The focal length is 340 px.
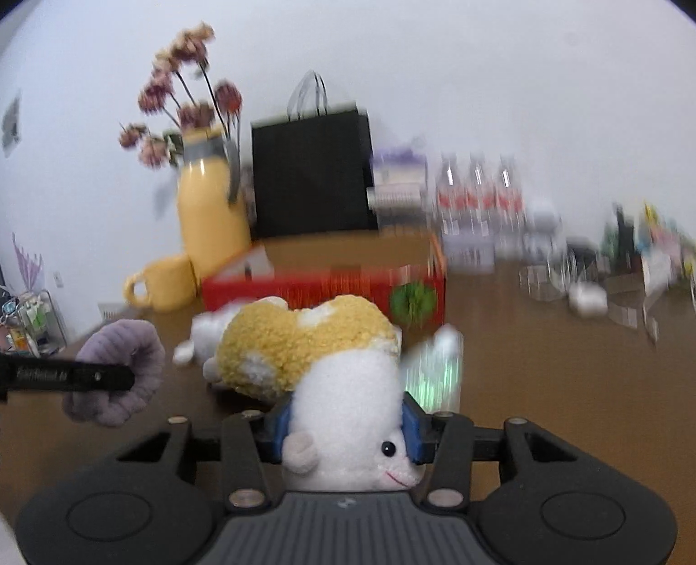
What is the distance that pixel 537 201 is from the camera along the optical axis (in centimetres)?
61.2

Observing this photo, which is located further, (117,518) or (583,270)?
(583,270)

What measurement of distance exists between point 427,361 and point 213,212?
489 mm

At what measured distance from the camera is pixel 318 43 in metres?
0.646

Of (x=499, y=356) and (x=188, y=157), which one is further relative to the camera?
(x=188, y=157)

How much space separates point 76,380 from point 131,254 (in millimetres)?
1087

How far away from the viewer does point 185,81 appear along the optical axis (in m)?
0.747

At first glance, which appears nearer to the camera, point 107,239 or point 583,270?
point 583,270

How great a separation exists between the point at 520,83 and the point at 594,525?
78.3cm

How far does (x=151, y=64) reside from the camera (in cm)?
77.1

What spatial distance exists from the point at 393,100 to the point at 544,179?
36.5cm

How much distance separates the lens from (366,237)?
1.969 feet

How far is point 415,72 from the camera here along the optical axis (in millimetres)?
622

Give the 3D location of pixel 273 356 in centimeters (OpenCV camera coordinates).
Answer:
(-3.2, 3.1, 13.9)

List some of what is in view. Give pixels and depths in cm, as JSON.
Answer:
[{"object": "white-and-yellow plush toy", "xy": [333, 356], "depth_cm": 12.8}]

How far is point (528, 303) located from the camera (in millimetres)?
434

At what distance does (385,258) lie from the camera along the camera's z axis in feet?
1.976

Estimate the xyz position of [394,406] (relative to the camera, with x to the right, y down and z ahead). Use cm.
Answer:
(1.6, 4.3, 11.1)
